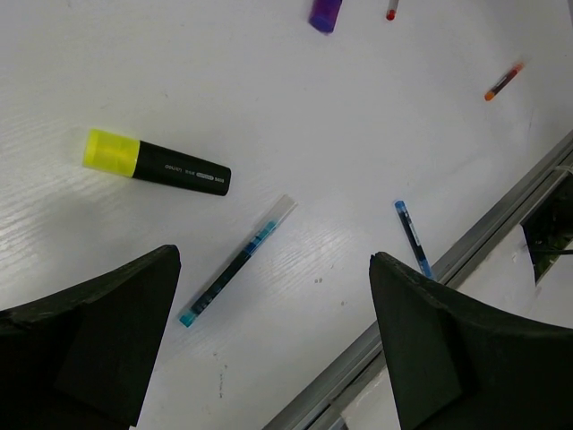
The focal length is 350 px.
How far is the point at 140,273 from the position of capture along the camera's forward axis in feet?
0.370

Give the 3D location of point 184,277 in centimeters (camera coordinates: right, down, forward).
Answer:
(-8.0, 4.7, 27.7)

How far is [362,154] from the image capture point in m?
0.374

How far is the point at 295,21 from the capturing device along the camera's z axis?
32.9cm

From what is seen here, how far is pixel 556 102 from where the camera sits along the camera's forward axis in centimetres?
61.4

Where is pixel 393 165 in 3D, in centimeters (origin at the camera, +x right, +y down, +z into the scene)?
(12.1, -6.0, 39.9)

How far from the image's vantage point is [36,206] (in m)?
0.227

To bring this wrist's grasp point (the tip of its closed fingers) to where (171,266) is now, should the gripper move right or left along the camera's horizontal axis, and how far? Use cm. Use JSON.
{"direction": "left", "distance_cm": 4.1}

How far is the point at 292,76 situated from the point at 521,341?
315mm

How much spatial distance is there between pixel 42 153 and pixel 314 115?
0.227 metres

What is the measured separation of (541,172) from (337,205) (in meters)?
0.450

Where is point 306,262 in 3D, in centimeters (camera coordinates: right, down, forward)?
(1.9, 4.3, 33.8)

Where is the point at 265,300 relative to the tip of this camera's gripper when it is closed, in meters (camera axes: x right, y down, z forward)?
(-0.013, 0.057, 0.166)

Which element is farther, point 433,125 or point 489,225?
point 489,225

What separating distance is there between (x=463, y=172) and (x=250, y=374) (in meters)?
0.372

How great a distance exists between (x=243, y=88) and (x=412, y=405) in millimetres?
272

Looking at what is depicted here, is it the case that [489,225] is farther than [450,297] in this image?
Yes

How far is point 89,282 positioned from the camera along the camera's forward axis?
0.335ft

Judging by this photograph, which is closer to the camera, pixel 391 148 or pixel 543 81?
pixel 391 148

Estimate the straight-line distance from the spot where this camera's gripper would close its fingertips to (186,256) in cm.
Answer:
14.9

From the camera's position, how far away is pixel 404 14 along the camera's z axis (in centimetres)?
40.8

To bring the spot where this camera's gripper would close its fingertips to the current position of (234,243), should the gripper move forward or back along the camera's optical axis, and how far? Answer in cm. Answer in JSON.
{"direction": "forward", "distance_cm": 15.0}

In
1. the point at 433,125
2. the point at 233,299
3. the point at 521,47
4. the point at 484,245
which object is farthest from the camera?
the point at 521,47

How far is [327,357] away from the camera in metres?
0.352

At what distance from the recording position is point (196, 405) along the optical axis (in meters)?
0.283

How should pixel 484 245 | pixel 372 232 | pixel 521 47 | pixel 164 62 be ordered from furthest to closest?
pixel 521 47 → pixel 484 245 → pixel 372 232 → pixel 164 62

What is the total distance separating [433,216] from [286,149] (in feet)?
0.734
